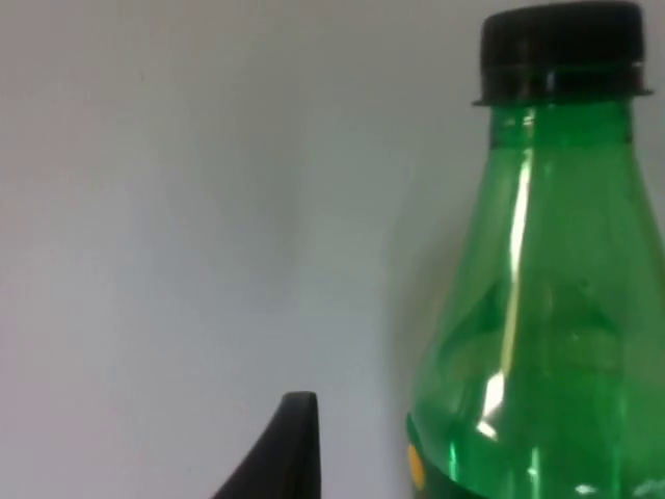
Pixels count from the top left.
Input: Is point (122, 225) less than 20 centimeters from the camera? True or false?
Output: true
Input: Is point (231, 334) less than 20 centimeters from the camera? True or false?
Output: true
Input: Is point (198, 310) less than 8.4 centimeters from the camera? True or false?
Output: false
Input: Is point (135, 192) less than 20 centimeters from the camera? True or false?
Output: true
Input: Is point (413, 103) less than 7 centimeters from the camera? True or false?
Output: false
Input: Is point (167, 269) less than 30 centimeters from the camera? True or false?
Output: true
